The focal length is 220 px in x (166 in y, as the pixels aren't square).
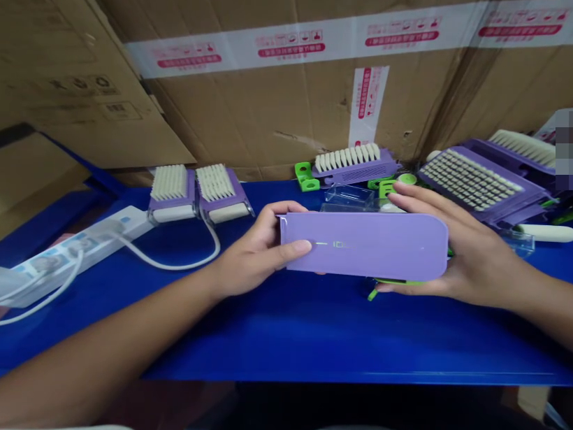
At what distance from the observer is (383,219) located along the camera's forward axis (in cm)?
17.7

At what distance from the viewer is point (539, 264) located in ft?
0.91

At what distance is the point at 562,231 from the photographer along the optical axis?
0.858 ft

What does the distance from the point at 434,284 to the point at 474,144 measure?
31.9cm

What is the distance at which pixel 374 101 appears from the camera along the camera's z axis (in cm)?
32.3

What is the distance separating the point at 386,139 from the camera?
379 millimetres

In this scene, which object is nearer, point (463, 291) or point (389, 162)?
point (463, 291)

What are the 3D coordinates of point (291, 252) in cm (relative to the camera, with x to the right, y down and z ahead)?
(0.5, 4.4, 19.4)

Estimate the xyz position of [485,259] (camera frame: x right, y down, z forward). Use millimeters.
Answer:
(149, 44, 154)

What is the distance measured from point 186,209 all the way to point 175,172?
0.11 m

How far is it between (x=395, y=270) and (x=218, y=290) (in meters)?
0.15

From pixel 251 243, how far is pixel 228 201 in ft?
0.60

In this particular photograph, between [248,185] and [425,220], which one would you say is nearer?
[425,220]

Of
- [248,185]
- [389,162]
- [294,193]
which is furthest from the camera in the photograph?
[248,185]

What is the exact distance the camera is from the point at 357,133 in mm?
375

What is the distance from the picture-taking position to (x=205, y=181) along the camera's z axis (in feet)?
1.26

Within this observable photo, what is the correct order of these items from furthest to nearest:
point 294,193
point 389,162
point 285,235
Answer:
point 294,193 > point 389,162 > point 285,235

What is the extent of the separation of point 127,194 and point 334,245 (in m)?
0.50

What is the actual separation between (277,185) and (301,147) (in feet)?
0.34

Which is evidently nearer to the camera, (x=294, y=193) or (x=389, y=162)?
(x=389, y=162)

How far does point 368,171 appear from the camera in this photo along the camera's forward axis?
36.1cm

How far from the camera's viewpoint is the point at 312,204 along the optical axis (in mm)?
381

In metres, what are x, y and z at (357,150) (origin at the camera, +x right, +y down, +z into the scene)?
(0.120, -0.144, 0.368)
